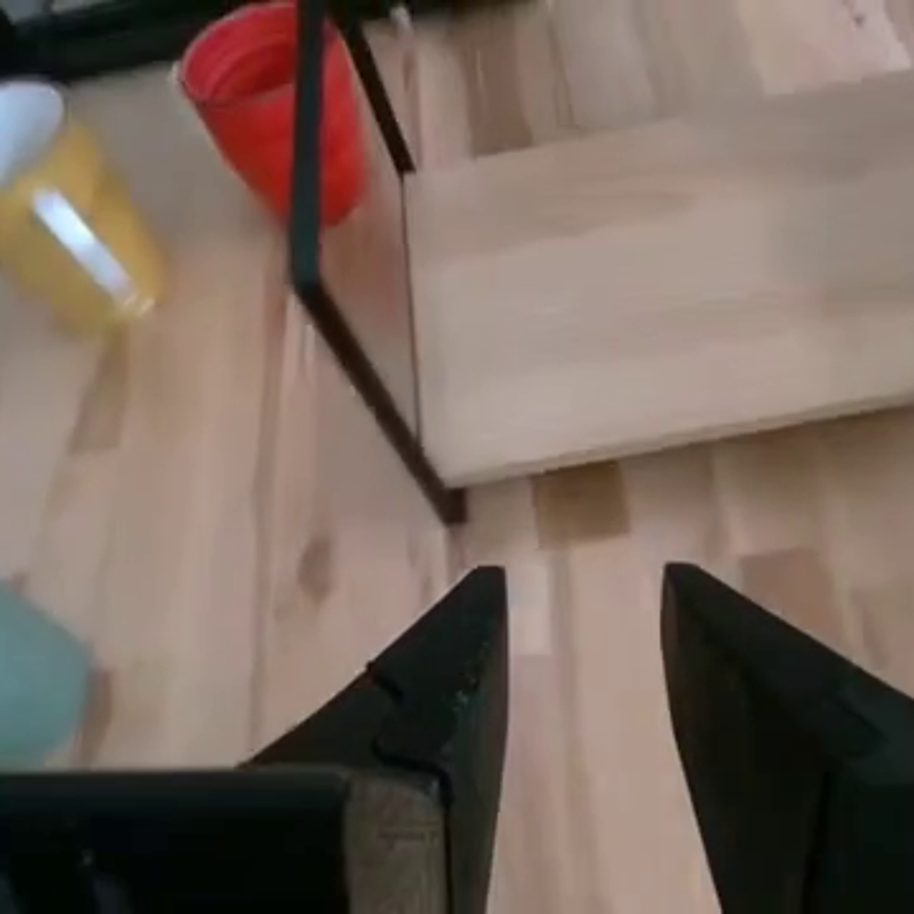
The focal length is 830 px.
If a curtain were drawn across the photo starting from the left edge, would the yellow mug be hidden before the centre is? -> yes
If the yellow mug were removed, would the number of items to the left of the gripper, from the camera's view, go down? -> yes
